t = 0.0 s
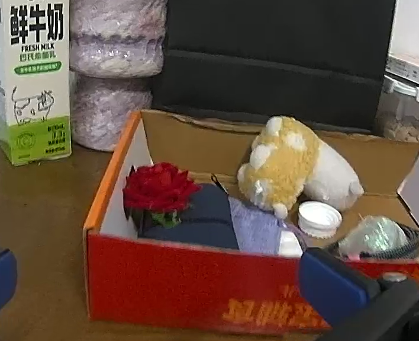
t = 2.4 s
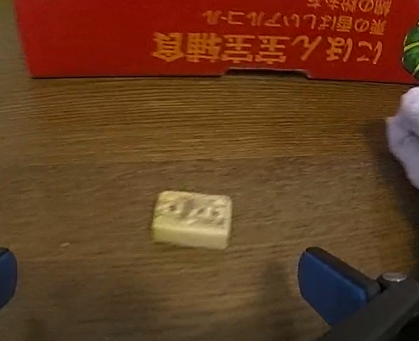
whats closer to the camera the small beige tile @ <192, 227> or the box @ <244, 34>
small beige tile

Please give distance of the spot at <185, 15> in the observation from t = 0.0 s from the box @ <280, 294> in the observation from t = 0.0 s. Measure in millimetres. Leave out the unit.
320

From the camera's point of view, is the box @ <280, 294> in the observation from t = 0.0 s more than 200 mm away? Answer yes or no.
Yes

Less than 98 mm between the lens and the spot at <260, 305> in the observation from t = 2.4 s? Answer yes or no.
No

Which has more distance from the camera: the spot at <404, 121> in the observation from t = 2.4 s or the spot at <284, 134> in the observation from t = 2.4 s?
spot at <284, 134> in the observation from t = 2.4 s

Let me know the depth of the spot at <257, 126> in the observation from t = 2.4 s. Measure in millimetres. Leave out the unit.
253

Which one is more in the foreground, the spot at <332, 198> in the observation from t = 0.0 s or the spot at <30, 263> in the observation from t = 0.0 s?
spot at <30, 263> in the observation from t = 0.0 s

